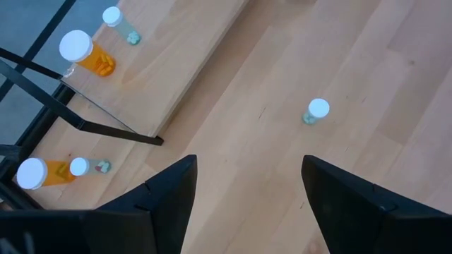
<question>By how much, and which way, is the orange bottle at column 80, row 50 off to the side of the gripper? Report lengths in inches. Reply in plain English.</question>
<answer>Roughly 8.4 inches left for the orange bottle at column 80, row 50.</answer>
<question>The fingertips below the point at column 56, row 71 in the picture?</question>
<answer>Yes.</answer>
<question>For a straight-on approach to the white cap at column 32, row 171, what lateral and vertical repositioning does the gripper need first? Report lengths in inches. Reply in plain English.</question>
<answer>Correction is 11.8 inches left and 4.6 inches down.</answer>
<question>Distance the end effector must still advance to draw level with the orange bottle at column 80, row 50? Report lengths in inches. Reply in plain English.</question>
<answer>9.1 inches in the pointing direction.</answer>
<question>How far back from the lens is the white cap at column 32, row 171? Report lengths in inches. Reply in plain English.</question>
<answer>Roughly 13.1 inches.</answer>
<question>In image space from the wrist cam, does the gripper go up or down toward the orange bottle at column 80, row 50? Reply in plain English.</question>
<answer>Looks like up.</answer>
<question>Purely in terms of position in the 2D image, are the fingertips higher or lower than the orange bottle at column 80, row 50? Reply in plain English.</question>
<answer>The fingertips are lower in the 2D image.</answer>
